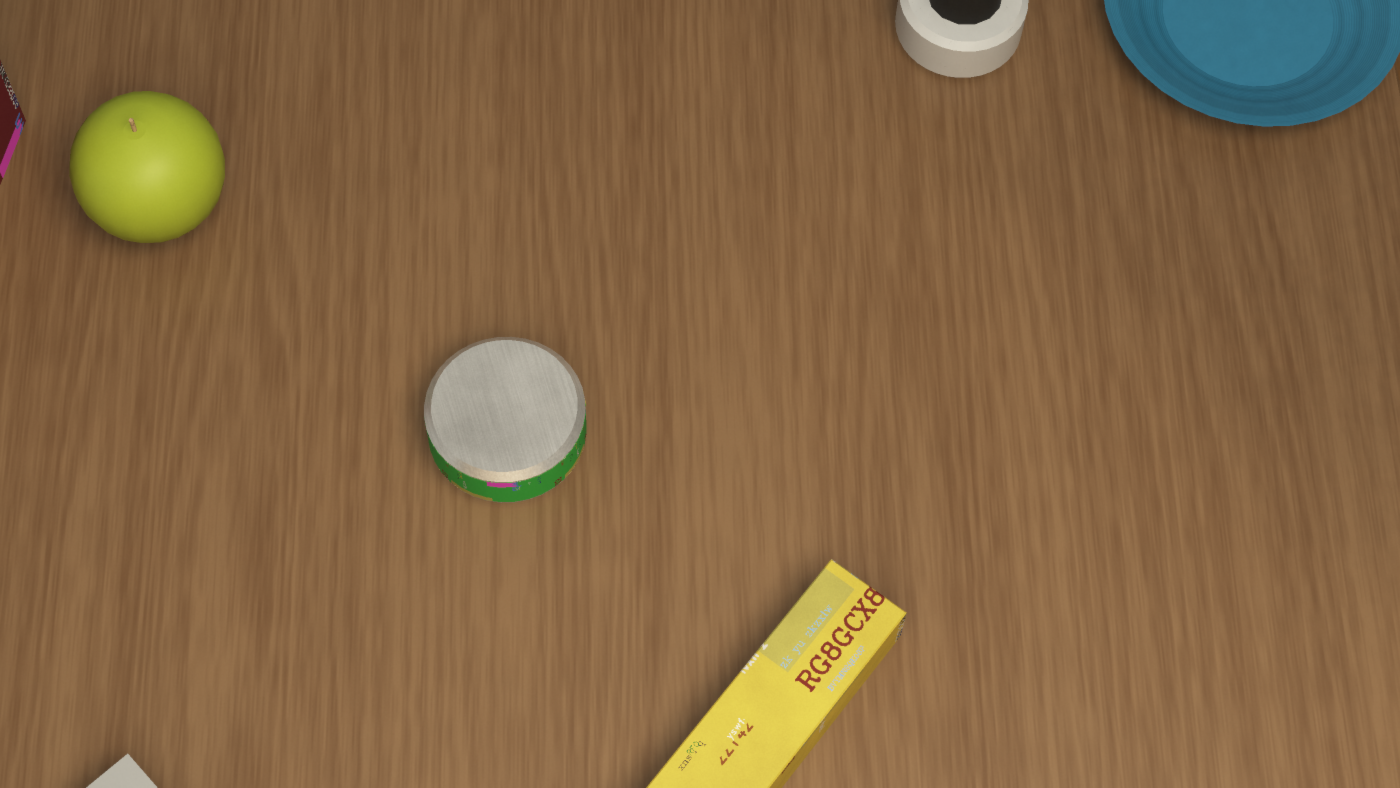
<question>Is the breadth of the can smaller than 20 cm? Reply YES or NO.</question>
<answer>YES</answer>
